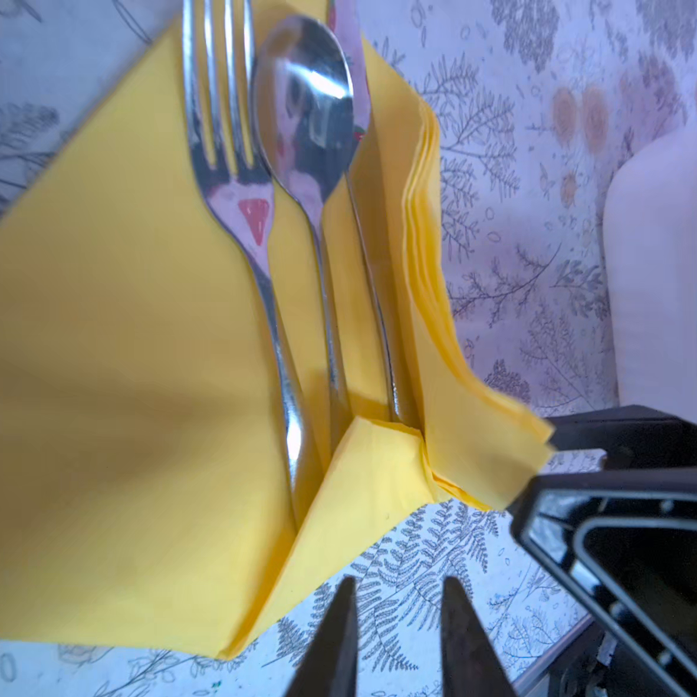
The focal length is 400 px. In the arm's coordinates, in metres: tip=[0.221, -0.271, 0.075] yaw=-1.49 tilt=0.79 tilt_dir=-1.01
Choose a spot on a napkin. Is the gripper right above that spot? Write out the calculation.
Napkin: pixel (70, 485)
Spot straight below the gripper: (278, 506)
Offset right in the image ~ -0.055 m
Offset up in the image ~ 0.023 m
Image right, in the arm's axes = (cos(yaw), sin(yaw)) = (cos(-1.49), sin(-1.49)) = (0.081, -0.997)
Image up, in the arm's axes = (-sin(yaw), cos(yaw)) = (0.997, 0.081)
Move = offset right * image right + offset up * image up = -0.055 * (0.081, -0.997) + 0.023 * (0.997, 0.081) = (0.018, 0.057) m
Target = tip + move = (0.221, -0.271) + (0.018, 0.057) = (0.239, -0.214) m
Length of the move = sqrt(0.018**2 + 0.057**2) = 0.060 m
Lined up (within 0.02 m)? 0.060 >= 0.02, so no
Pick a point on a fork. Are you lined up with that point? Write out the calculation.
Fork: pixel (235, 185)
Spot straight below the gripper: (278, 506)
Offset right in the image ~ -0.011 m
Offset up in the image ~ 0.100 m
Image right, in the arm's axes = (cos(yaw), sin(yaw)) = (cos(-1.49), sin(-1.49)) = (0.081, -0.997)
Image up, in the arm's axes = (-sin(yaw), cos(yaw)) = (0.997, 0.081)
Move = offset right * image right + offset up * image up = -0.011 * (0.081, -0.997) + 0.100 * (0.997, 0.081) = (0.099, 0.019) m
Target = tip + move = (0.221, -0.271) + (0.099, 0.019) = (0.320, -0.252) m
Length of the move = sqrt(0.099**2 + 0.019**2) = 0.101 m
Lined up (within 0.02 m)? 0.101 >= 0.02, so no
